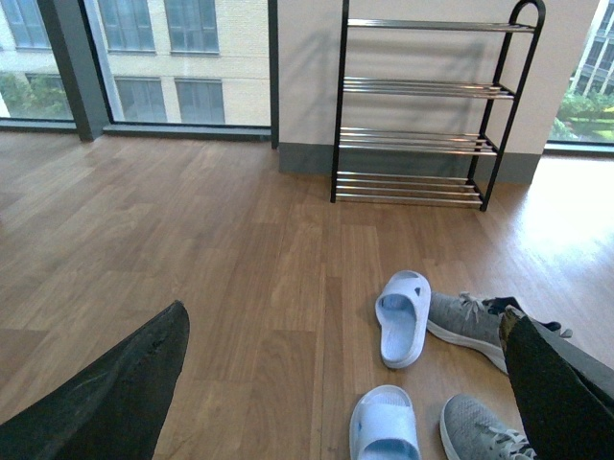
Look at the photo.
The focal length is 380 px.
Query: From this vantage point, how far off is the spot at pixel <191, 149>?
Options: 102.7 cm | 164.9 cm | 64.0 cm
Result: 164.9 cm
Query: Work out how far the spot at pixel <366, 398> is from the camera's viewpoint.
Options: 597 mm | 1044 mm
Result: 597 mm
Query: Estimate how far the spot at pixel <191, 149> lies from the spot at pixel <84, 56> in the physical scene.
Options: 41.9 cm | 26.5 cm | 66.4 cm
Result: 66.4 cm
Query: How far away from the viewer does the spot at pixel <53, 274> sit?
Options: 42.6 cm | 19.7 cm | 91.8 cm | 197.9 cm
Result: 91.8 cm
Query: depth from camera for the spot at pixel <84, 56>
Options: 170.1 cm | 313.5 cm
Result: 170.1 cm
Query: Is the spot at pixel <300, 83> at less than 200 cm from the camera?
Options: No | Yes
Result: Yes
